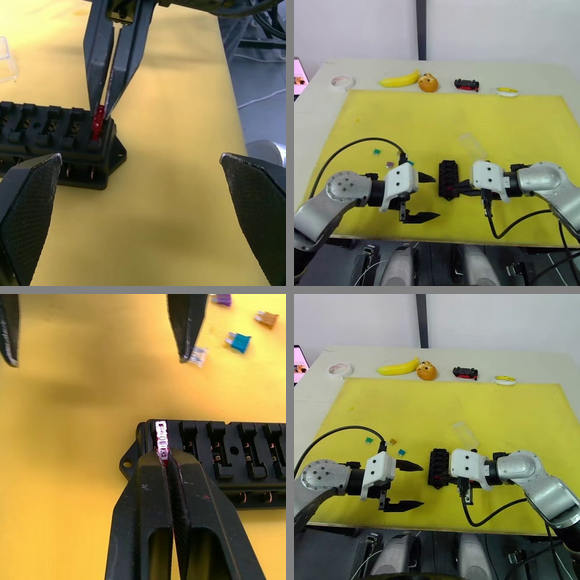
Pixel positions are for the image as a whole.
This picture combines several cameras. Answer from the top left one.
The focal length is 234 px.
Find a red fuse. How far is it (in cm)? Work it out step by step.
Location: (98, 121)
Edges: (94, 140), (101, 105)
Apparent size = √((101 - 94)² + (140 - 105)²) = 36 px
Physical size ≈ 2.2 cm
Depth = focal length × physical size / apparent size = 234 × 2.2 / 36 = 14.3 cm
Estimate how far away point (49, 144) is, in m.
0.14
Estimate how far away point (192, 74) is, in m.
0.22
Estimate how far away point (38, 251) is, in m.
0.08
